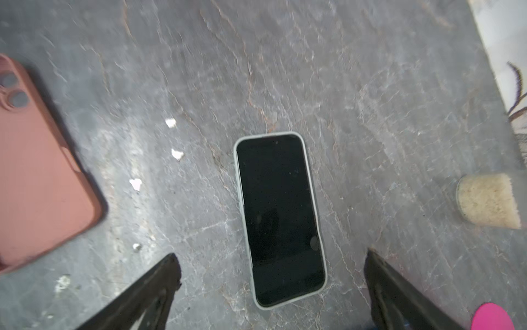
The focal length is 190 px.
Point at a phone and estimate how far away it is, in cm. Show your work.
Pixel: (280, 220)
Edges: (243, 225), (316, 214)
Size in pixels = √((316 − 243)² + (225 − 214)²) = 74 px
True size ≈ 7.5 cm
Depth = focal length × true size / size in pixels = 190 × 7.5 / 74 = 19.3 cm
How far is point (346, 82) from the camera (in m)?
0.236
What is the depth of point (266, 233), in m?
0.178
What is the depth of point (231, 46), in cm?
20.8
